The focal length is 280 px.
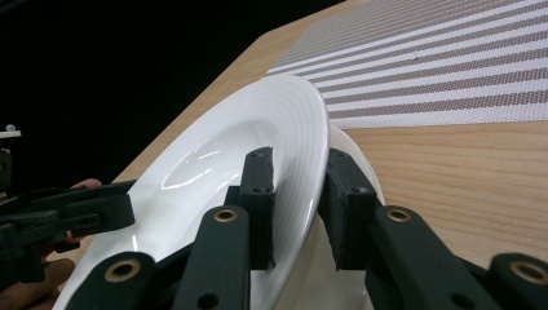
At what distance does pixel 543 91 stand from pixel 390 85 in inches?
3.97

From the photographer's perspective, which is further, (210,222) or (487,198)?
(487,198)

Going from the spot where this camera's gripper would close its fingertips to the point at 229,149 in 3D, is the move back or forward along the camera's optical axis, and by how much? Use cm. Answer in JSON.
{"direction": "forward", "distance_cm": 10.1}

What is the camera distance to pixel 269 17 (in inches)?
54.67

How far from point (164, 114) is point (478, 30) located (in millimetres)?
1155

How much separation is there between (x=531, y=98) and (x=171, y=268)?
0.678ft

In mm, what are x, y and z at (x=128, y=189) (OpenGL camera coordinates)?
(-126, -30, -243)

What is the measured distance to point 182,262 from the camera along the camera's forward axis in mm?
67

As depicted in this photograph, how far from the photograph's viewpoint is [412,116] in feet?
0.662

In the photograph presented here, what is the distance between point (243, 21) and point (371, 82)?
1.226 m

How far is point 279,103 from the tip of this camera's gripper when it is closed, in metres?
0.063

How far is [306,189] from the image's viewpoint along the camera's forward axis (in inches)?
3.45

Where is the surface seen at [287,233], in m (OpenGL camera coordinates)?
(0.004, -0.023, -0.083)

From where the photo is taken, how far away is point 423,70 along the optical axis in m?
0.234

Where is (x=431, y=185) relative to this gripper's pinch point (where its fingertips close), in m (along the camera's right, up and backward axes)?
(0.079, -0.011, -0.044)

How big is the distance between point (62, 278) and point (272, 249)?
0.762 feet

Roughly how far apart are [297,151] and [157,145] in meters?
0.432

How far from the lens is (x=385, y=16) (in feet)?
1.177

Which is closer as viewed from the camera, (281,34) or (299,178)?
(299,178)

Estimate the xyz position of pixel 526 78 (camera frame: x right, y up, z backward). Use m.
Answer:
(0.157, 0.048, -0.173)

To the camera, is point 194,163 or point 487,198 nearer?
point 487,198

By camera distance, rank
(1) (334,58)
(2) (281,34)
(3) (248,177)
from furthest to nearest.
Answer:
1. (2) (281,34)
2. (1) (334,58)
3. (3) (248,177)

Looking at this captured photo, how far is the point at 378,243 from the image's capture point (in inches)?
2.61

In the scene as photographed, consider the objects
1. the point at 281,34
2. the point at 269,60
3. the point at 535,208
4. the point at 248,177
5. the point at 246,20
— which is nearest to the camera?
the point at 248,177

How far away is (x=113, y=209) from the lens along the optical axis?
19.5cm

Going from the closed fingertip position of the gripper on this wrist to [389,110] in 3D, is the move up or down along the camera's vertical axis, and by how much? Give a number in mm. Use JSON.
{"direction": "up", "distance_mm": 41}

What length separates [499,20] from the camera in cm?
22.9
